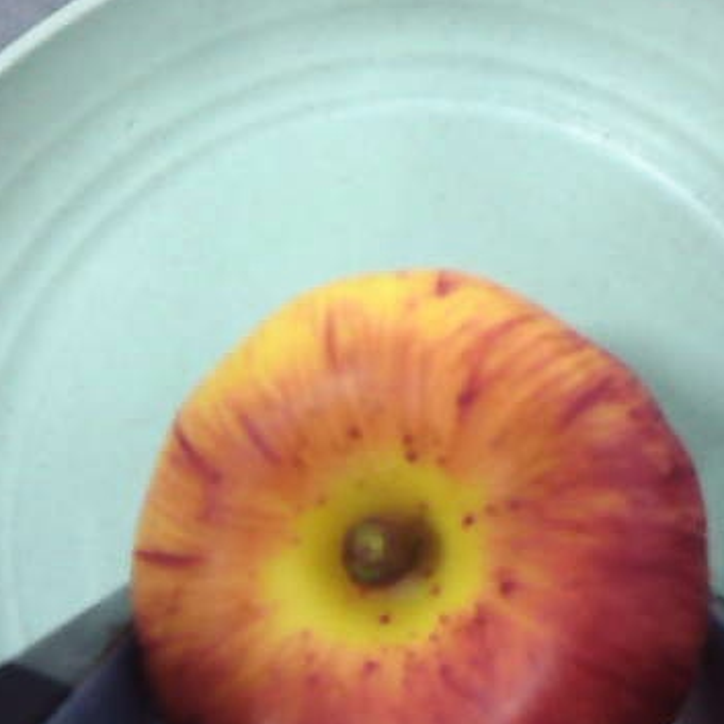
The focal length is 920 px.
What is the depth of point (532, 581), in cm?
9.0
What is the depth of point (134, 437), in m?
0.173
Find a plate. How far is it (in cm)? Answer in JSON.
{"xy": [550, 105], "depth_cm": 17.7}
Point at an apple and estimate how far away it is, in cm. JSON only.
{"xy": [423, 565], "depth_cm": 9.3}
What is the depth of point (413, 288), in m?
0.099
